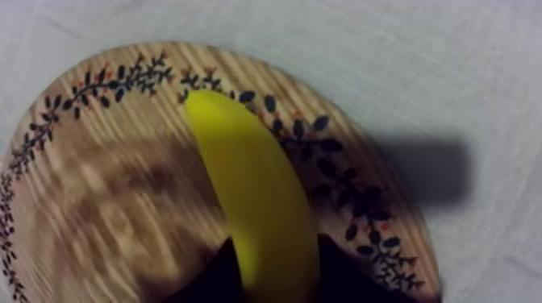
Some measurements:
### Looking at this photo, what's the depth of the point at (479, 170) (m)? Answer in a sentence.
The point at (479, 170) appears at a camera distance of 0.127 meters.

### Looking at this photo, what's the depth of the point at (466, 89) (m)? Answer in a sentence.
The point at (466, 89) appears at a camera distance of 0.126 meters.

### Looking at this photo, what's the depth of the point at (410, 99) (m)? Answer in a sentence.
The point at (410, 99) appears at a camera distance of 0.131 meters.

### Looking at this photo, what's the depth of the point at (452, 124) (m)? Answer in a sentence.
The point at (452, 124) appears at a camera distance of 0.128 meters.

